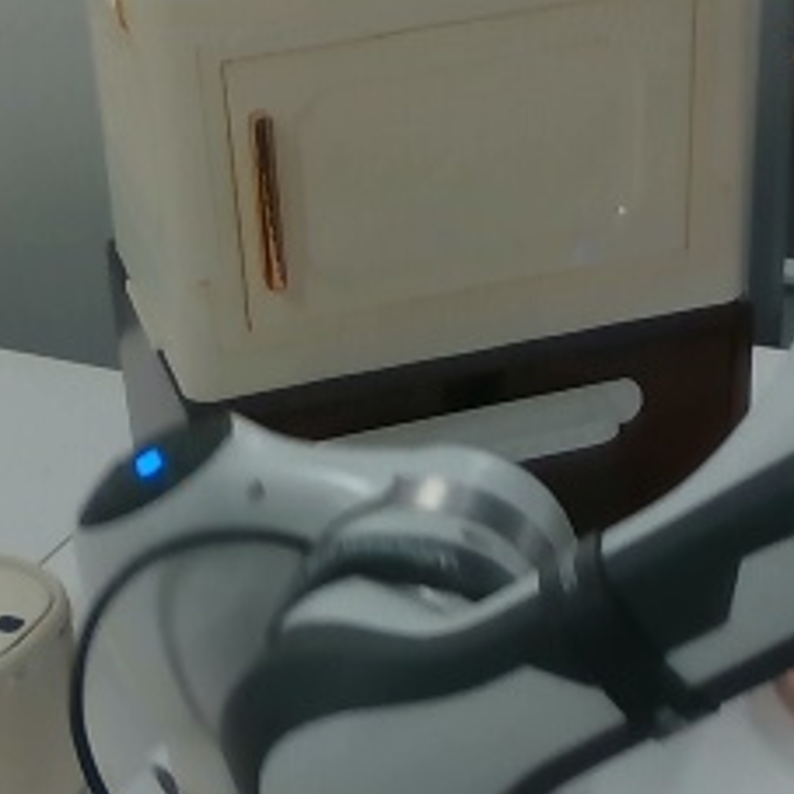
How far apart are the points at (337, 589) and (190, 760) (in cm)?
13.2
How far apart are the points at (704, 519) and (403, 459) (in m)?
0.166
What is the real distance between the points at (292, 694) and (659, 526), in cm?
12.8
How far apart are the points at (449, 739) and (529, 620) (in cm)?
4.7
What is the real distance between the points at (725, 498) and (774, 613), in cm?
3.7
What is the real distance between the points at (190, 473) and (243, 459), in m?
0.020
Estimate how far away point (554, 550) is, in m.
0.752
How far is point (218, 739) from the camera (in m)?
0.793
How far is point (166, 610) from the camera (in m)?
0.762
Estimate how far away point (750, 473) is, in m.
0.616
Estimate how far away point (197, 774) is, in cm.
81.0
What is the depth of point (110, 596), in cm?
77.1
